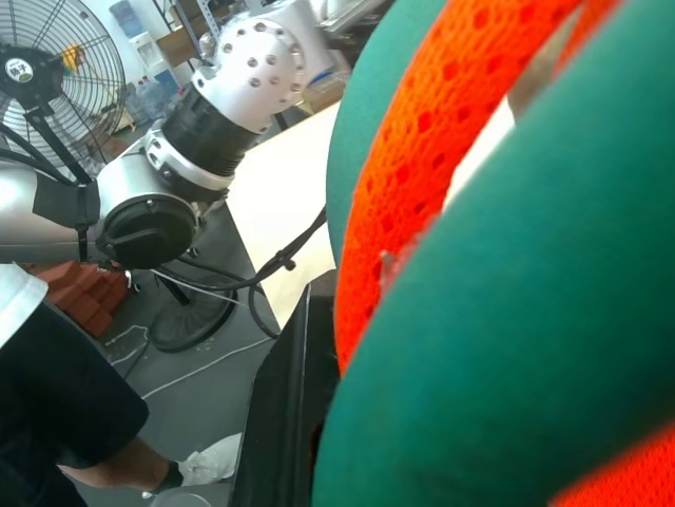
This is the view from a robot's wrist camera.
In this image, the depth of the spot at pixel [245, 83] is roughly 25 cm.
Between the spot at pixel [336, 302] and the spot at pixel [64, 246], the object deeper in the scene is the spot at pixel [64, 246].
The spot at pixel [648, 195] appears at a camera distance of 4 cm.
The estimated distance from the spot at pixel [431, 233] to the spot at pixel [648, 195] is 2 cm.
In this photo, of the spot at pixel [213, 56] and the spot at pixel [566, 323], the one closer to the camera is the spot at pixel [566, 323].
In camera coordinates, the spot at pixel [431, 233] has a depth of 5 cm.
